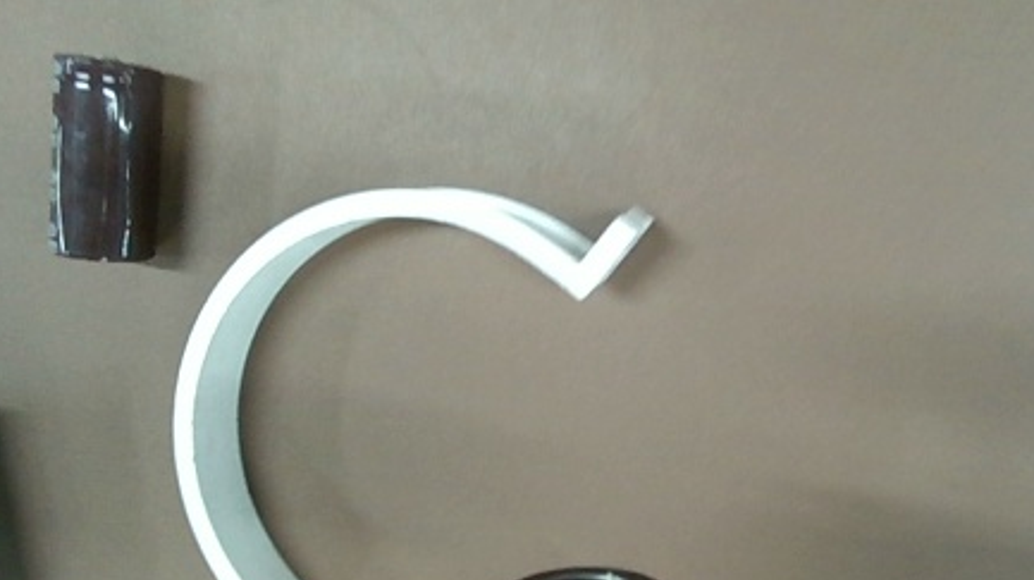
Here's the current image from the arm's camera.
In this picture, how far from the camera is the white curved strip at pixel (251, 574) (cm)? It's roughly 30.3 cm from the lens.
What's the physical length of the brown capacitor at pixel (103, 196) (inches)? It's about 2.4 in long.
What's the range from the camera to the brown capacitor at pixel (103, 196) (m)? Looks like 0.285 m.
